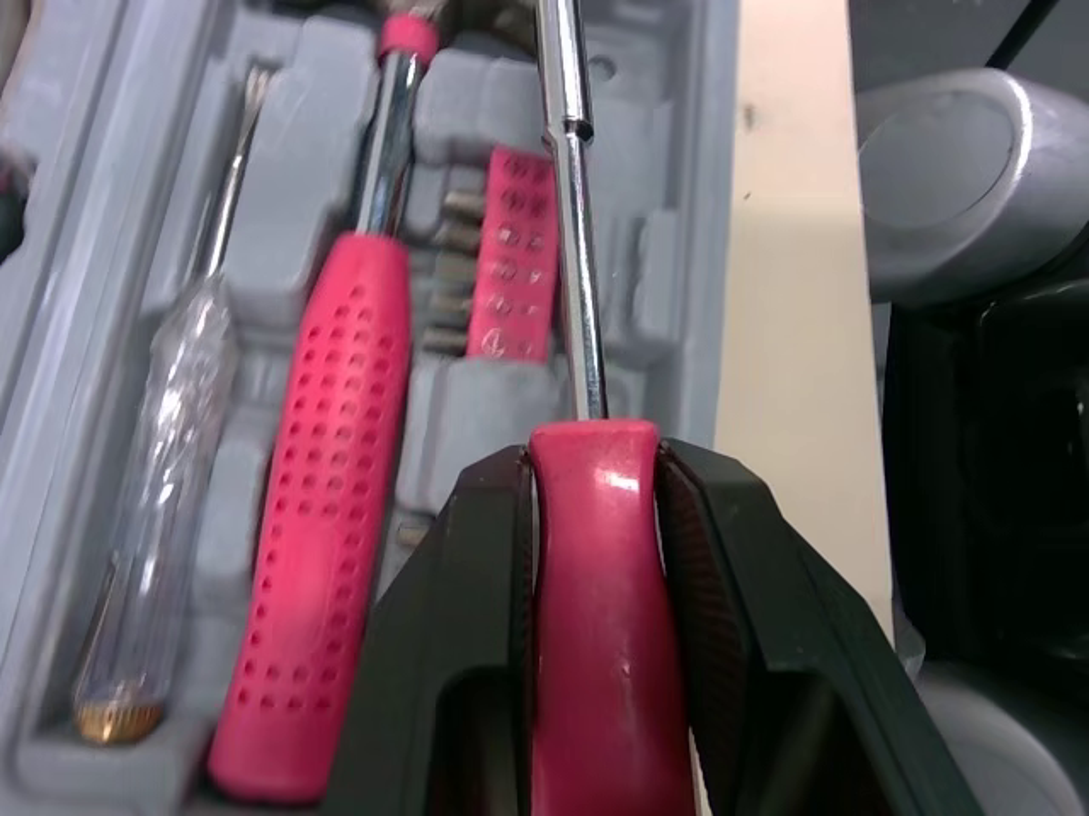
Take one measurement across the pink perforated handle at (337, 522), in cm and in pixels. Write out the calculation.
True span ~ 2.1 cm
Edge pixels: (267, 508), (380, 531)
Span in the image = sqrt((380 - 267)**2 + (531 - 508)**2) = 115 px
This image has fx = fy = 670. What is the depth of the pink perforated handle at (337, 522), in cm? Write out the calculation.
Distance = focal length * true span / span in the image = 670 * 2.1 / 115 = 12.2 cm
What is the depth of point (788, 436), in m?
0.16
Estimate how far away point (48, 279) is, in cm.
12.5
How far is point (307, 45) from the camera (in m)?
0.15
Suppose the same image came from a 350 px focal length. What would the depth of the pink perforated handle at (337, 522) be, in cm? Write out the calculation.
Distance = focal length * true span / span in the image = 350 * 2.1 / 115 = 6.4 cm
